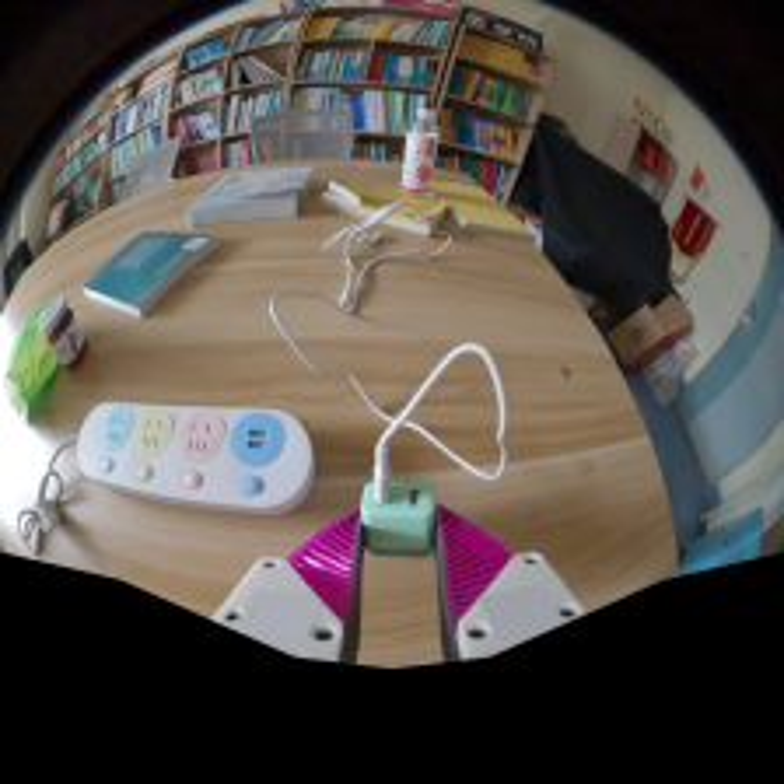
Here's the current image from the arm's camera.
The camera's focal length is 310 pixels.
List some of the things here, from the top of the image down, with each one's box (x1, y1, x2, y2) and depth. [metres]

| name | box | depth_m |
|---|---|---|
| wooden bookshelf | [290, 7, 458, 161] | 1.364 |
| white bottle | [402, 108, 438, 192] | 0.427 |
| gray book | [186, 168, 312, 228] | 0.422 |
| yellow book | [322, 178, 448, 234] | 0.450 |
| yellow book | [434, 182, 536, 242] | 0.535 |
| white power strip | [77, 402, 315, 514] | 0.180 |

